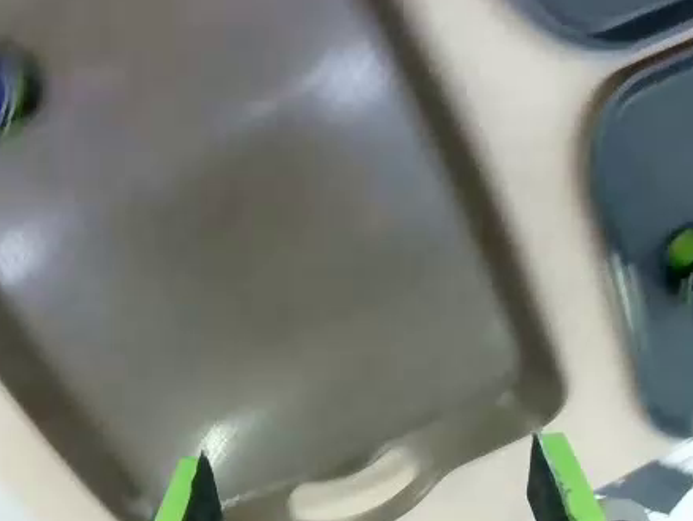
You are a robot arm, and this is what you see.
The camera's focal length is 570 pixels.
**Question:** Can you tell me which is farther away, pixel 309,19 or pixel 133,311?
**Answer:** pixel 133,311

**Question:** Find the depth of pixel 320,410. Use centimetres. A rough figure will do. Number only.
**Answer:** 32

**Question:** Which is nearer to us in this shot, pixel 692,480 or pixel 284,520?
**Answer:** pixel 284,520

**Question:** How far is pixel 27,292 from me, looking through this camera, in centimetres? A rough figure will do. Number only.
**Answer:** 28

**Question:** If I'm looking through this camera, how far away is pixel 666,2, in centimetres? A rough figure will do. Number only.
**Answer:** 26

**Question:** Distance between pixel 692,480 and pixel 27,292 please
Use centimetres. A rough figure will do. Number only.
**Answer:** 71

